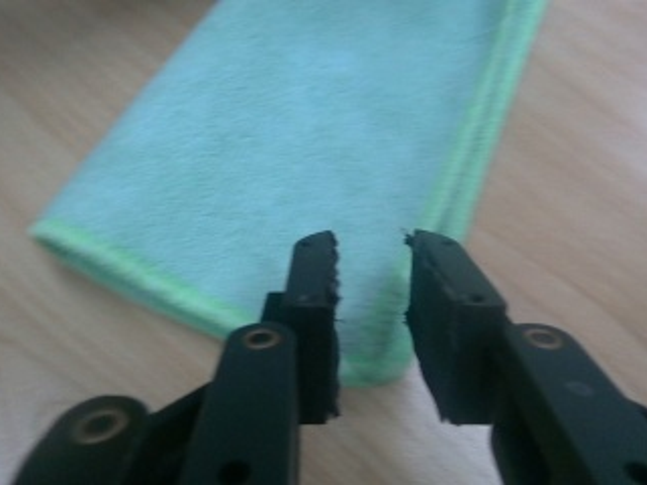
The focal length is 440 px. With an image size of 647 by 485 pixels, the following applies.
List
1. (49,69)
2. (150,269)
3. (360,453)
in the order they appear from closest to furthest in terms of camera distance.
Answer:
1. (360,453)
2. (150,269)
3. (49,69)

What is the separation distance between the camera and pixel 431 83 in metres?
0.18

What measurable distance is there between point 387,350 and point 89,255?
0.10 meters

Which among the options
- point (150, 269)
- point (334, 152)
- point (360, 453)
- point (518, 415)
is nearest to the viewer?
point (518, 415)

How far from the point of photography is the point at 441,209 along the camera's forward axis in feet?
0.50

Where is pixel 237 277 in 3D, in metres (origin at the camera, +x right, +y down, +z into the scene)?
(-0.025, 0.010, 0.131)

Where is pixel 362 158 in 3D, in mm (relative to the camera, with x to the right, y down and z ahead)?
(15, -31, 162)

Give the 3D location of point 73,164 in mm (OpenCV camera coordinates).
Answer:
(-92, -29, 164)

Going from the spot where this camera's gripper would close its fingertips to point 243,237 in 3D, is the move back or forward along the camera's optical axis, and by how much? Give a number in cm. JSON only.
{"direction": "forward", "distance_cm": 2.9}

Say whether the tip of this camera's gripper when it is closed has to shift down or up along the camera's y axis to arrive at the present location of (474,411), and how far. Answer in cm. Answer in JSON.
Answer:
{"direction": "down", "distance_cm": 2.1}

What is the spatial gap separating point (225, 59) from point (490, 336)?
15.7 cm

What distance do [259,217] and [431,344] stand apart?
0.08 metres

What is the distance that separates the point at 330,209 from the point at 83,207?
0.09 m

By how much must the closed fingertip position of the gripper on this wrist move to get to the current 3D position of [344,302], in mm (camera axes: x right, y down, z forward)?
(-6, 9, 14)

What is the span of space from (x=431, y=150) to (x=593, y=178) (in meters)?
0.06

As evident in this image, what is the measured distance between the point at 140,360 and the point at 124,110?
3.96 inches

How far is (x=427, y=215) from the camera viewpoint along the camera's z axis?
0.15m

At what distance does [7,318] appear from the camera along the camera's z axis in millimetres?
139

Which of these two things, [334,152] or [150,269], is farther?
[334,152]

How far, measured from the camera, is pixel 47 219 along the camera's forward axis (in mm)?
151

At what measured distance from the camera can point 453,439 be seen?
4.80 inches

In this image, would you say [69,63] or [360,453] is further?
[69,63]

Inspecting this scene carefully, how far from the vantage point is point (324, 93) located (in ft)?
0.57

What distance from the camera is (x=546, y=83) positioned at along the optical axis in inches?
7.04

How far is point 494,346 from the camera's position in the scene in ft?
0.24

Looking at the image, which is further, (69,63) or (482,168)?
(69,63)

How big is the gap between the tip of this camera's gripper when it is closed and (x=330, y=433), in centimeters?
4.8
